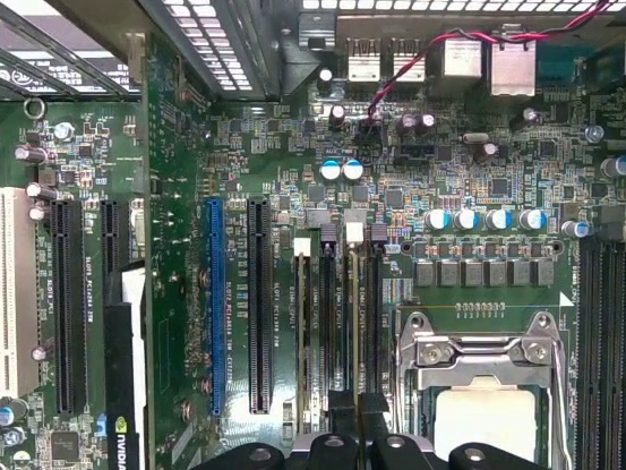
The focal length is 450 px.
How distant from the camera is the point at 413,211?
0.193 meters

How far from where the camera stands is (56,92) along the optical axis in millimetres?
187

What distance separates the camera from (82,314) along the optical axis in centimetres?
19.4

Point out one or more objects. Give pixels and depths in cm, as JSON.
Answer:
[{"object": "processor", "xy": [480, 419], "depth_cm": 18.7}]

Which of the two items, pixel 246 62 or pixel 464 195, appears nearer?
pixel 246 62

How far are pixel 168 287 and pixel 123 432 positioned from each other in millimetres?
42

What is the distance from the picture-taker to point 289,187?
0.193m

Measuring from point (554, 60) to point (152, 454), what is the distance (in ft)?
0.674

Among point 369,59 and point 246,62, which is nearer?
point 246,62

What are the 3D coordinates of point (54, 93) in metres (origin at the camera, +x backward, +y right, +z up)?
(-0.187, -0.107, 0.059)

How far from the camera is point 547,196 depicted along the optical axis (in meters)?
0.192

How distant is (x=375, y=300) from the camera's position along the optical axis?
0.631ft

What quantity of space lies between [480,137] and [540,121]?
0.093 feet

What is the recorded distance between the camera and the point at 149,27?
0.121 m

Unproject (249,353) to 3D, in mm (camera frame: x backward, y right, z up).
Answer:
(-193, -27, -51)

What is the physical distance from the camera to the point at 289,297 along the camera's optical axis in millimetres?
194

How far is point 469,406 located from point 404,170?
0.104 meters
